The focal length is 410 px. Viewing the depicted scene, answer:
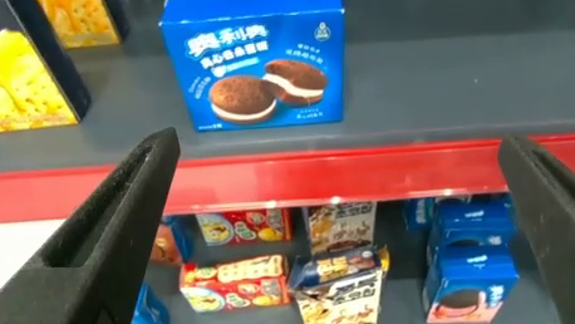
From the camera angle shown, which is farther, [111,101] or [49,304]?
[111,101]

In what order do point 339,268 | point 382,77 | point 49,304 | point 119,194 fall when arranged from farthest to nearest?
1. point 339,268
2. point 382,77
3. point 119,194
4. point 49,304

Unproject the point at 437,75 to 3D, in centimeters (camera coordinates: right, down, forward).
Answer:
(11.5, -6.6, 30.9)

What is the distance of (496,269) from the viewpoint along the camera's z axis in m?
0.479

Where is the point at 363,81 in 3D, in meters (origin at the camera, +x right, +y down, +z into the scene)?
(0.058, -0.062, 0.312)

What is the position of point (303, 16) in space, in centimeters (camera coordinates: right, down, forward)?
(0.9, -8.0, 22.8)

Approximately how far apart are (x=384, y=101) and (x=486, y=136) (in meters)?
0.073

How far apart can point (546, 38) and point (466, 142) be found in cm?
15.4

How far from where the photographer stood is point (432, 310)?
532 mm

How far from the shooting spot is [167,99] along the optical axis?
315 mm

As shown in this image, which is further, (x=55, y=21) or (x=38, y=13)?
(x=55, y=21)

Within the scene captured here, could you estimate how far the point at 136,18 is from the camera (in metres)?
0.405

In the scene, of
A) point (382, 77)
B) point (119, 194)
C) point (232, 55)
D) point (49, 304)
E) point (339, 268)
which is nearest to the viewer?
point (49, 304)

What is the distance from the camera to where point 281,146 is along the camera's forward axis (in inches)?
10.74

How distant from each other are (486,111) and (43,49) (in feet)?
0.978

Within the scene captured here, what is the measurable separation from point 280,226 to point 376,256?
205 millimetres

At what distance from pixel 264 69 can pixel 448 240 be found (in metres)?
0.396

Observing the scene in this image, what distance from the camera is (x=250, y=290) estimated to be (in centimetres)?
55.5

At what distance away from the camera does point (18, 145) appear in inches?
11.55

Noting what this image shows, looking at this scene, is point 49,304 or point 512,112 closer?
point 49,304

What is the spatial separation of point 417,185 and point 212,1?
177 millimetres

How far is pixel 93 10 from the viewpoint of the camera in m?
0.354

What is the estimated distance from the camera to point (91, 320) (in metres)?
0.075
